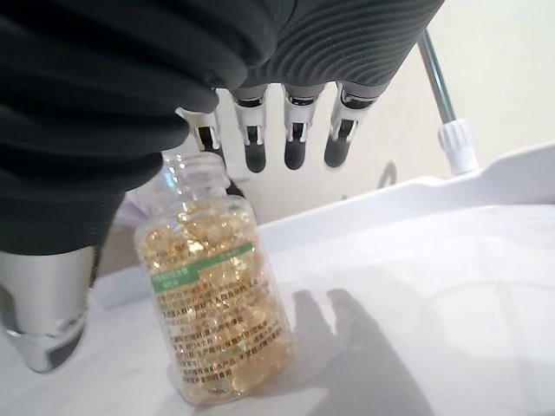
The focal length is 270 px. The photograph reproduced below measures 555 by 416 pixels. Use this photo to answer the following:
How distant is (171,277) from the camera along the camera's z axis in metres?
0.127

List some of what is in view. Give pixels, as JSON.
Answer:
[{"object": "bottle", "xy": [217, 303]}]

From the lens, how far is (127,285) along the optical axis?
0.433 meters
